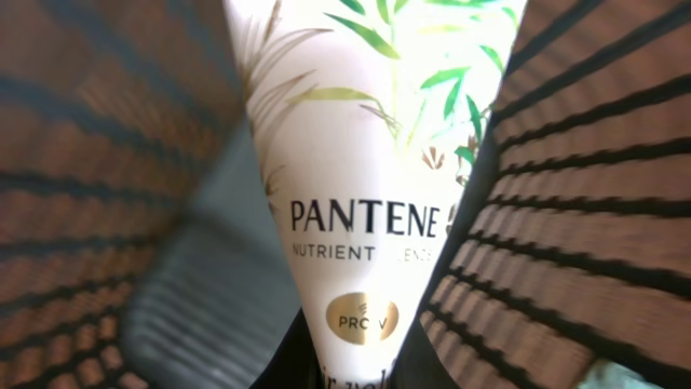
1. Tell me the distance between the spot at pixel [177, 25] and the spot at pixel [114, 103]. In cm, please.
5.1
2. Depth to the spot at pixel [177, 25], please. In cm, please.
17.9
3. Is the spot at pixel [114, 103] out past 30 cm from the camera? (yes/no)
no
